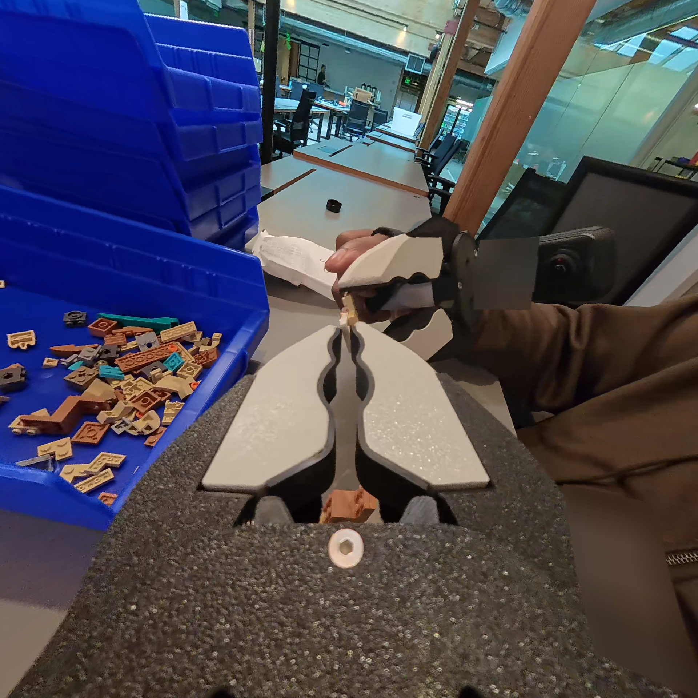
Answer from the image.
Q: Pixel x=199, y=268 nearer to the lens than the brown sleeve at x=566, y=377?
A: yes
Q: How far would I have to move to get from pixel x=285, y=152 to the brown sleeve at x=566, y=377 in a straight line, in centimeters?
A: 430.6
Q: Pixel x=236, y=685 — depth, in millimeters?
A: 37
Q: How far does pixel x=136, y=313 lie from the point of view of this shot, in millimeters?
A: 308
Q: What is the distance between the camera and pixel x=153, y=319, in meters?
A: 0.294
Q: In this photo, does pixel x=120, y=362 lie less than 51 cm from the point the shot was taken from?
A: yes
